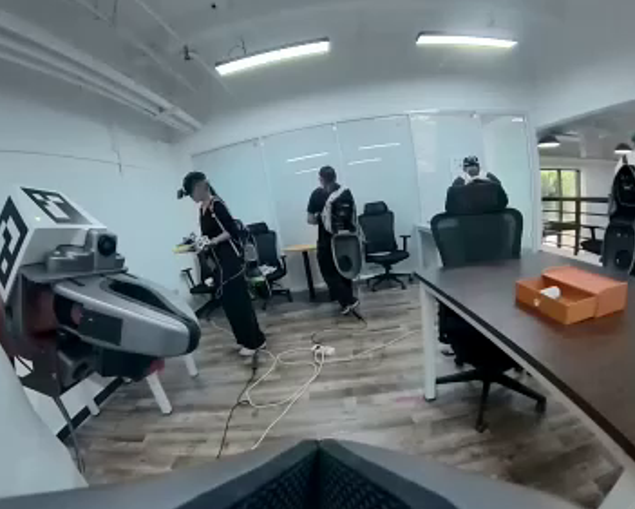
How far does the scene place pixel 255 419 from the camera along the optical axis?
1.442m

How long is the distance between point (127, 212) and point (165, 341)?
339.2 cm

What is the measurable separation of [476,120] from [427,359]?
4.100 metres

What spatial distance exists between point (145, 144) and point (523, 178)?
557.8cm

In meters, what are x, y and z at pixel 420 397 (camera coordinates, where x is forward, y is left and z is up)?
(1.405, -0.623, -0.827)

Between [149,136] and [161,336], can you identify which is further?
[149,136]

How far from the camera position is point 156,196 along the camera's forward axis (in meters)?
3.393

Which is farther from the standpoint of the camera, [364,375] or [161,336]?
[364,375]

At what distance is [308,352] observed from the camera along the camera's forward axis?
2206 mm

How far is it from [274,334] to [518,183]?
4365 millimetres

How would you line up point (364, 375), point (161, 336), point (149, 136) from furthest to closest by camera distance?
1. point (149, 136)
2. point (364, 375)
3. point (161, 336)

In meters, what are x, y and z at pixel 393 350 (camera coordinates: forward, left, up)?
(2.012, -0.609, -0.744)

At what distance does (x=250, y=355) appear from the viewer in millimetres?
2293

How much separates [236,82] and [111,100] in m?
1.855

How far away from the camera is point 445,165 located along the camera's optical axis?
3946 millimetres

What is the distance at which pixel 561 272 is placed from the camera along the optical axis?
742 millimetres

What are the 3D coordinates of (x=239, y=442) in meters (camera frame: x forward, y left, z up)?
(1.251, 0.443, -1.034)

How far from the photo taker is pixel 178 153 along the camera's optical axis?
4.030 metres

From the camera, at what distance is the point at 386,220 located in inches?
153.80

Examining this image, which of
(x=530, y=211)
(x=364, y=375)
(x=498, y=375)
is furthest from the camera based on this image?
(x=530, y=211)

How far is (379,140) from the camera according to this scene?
3.957 m

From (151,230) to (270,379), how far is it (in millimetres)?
2513

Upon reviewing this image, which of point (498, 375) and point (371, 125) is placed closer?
point (498, 375)
